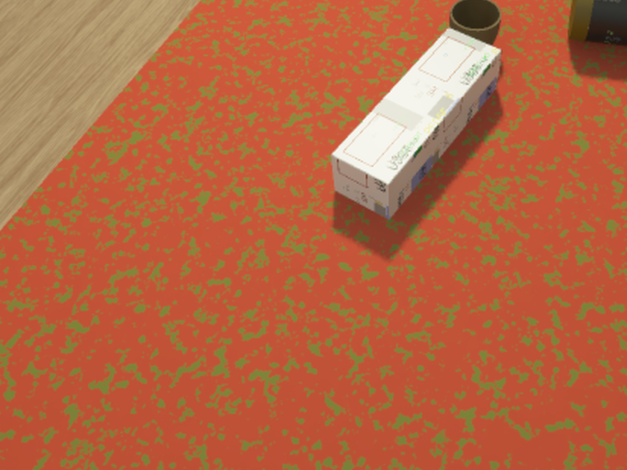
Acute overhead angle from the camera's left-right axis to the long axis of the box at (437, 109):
53 deg
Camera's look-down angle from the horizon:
55 deg
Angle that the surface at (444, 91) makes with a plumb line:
90 deg
